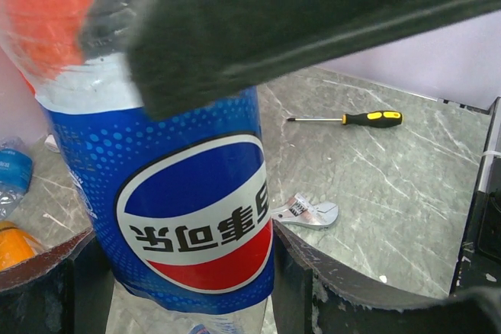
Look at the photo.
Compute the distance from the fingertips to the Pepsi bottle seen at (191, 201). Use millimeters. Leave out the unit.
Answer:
68
